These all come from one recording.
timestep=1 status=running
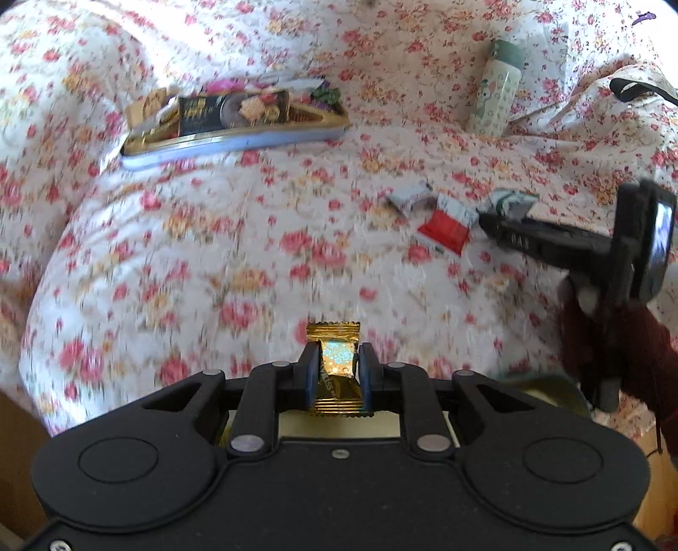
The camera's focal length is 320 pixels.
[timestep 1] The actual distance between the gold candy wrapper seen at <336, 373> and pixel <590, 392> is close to 21.1 centimeters.
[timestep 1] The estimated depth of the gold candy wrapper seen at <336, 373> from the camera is 13.6 centimeters.
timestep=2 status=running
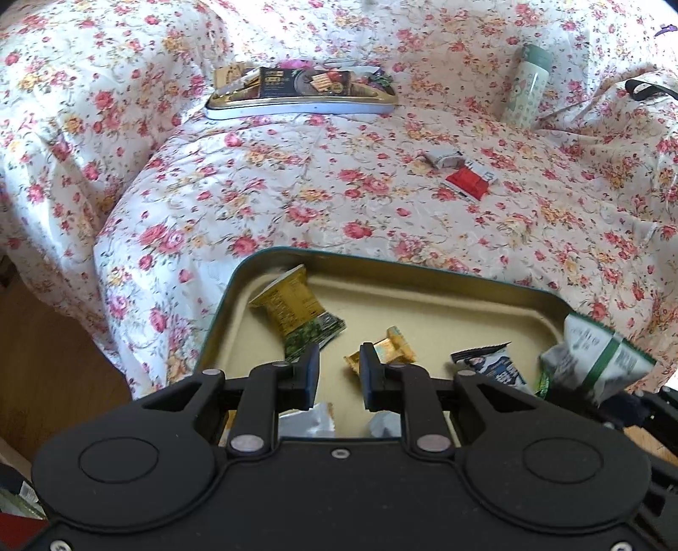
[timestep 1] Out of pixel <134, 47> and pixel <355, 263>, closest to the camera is pixel <355, 263>.
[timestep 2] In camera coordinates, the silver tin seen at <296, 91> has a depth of 40.6 centimeters.
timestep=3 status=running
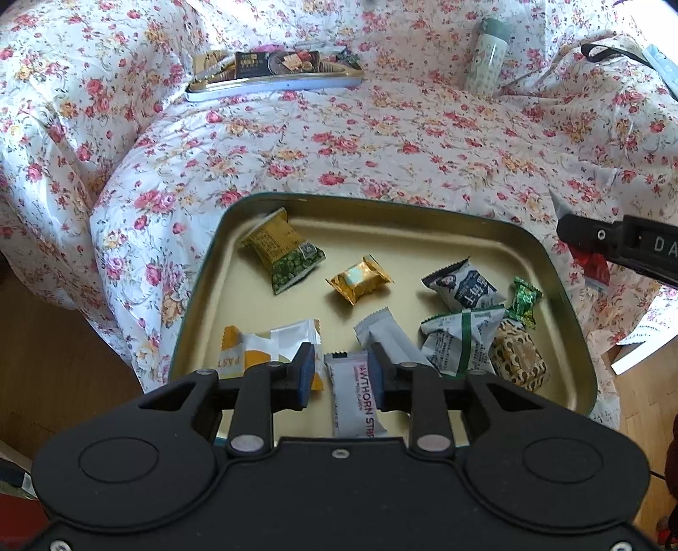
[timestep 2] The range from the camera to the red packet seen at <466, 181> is 33.5 centimeters.
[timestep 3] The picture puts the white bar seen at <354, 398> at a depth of 18.8 centimeters.
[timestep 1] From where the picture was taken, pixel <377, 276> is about 25.7 centimeters away.
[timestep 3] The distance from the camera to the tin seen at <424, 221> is 28.6 centimeters.
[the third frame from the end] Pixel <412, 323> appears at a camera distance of 23.1 centimeters.
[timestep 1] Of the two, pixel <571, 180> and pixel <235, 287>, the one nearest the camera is pixel <235, 287>.
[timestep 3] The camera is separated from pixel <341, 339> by 22.8 centimeters.
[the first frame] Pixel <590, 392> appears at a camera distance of 18.0 centimeters.
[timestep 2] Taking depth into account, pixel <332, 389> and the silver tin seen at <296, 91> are 40.6 centimeters apart.
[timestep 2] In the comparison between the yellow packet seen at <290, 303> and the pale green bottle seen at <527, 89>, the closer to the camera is the yellow packet.
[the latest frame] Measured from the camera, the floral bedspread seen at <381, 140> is 36.9 centimeters away.
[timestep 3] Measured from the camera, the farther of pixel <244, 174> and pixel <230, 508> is pixel <244, 174>.
